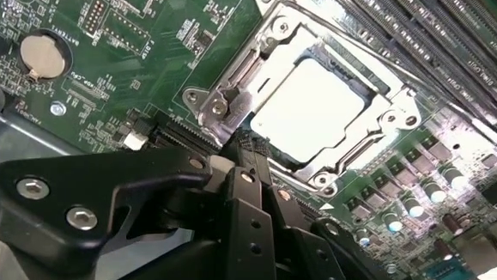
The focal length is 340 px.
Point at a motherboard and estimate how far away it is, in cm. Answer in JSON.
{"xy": [135, 58], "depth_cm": 15.7}
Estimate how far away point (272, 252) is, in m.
0.085
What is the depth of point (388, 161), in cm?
18.2
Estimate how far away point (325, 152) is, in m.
0.173
